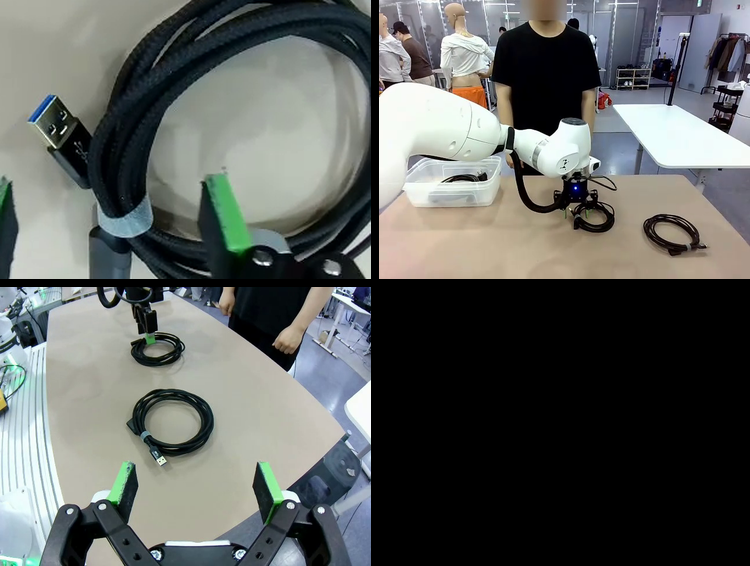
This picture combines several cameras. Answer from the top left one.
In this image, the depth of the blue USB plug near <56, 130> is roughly 5.3 inches.
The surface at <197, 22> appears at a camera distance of 5.1 inches.
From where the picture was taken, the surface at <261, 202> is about 7.1 inches away.
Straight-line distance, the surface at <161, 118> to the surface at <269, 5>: 2.0 inches.
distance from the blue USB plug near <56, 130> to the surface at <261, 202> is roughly 3.5 inches
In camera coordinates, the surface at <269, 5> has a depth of 5.3 inches.
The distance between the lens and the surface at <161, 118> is 5.6 inches.
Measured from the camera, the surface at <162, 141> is 6.2 inches away.
